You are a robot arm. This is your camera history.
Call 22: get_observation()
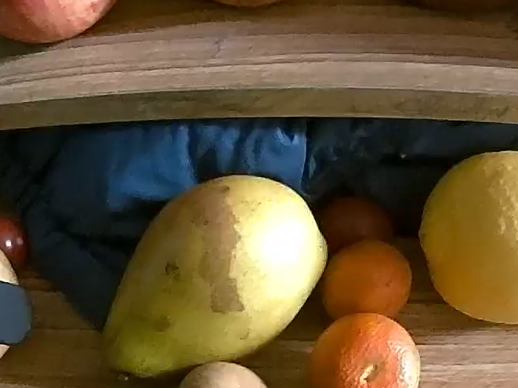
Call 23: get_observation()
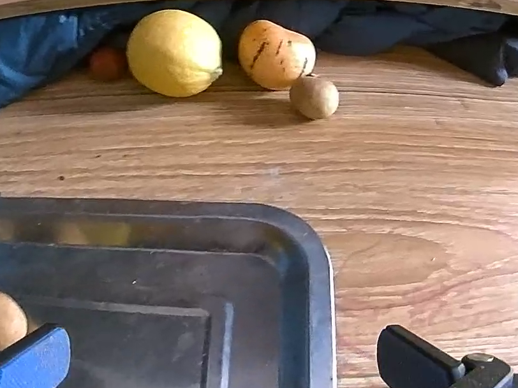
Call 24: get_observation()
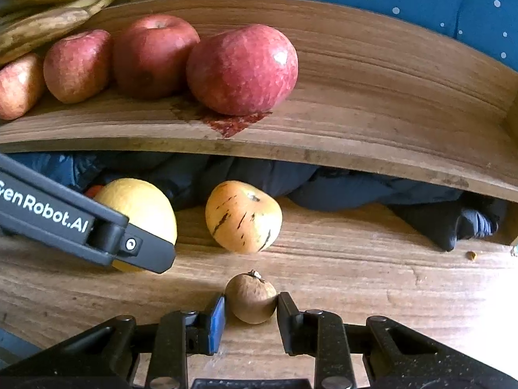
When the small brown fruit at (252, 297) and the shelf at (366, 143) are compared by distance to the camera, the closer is the small brown fruit.
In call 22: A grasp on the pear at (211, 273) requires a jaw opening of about 5 centimeters.
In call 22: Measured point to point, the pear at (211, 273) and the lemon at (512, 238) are 9 centimeters apart.
